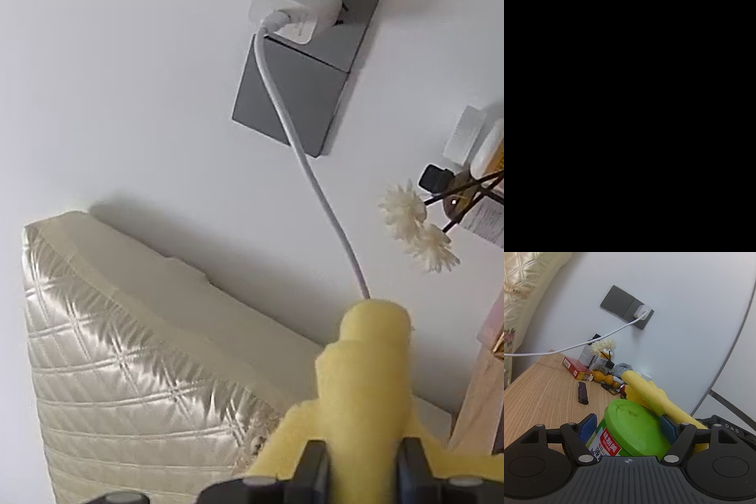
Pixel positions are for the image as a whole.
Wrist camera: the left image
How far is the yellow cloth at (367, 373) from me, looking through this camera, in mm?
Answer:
approximately 143 millimeters
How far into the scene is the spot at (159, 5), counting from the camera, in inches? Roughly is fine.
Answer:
approximately 20 inches
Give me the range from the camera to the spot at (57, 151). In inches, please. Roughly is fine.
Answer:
approximately 26 inches
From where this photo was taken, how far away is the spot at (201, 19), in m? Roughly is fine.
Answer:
approximately 0.50 meters
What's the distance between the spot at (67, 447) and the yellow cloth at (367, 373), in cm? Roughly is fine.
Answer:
approximately 76 centimeters
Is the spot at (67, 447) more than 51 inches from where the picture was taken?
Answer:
no
